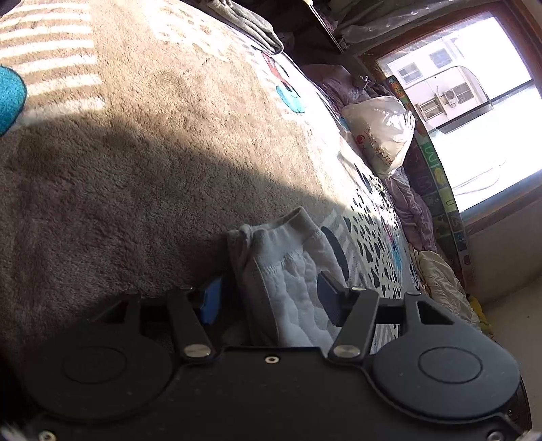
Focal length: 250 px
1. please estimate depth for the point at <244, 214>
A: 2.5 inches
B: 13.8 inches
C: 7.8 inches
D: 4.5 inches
C
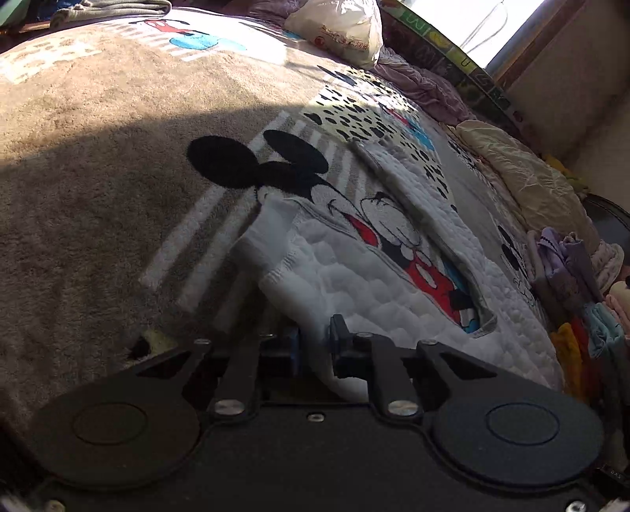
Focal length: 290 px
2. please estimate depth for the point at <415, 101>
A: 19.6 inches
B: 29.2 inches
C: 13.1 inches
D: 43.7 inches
D
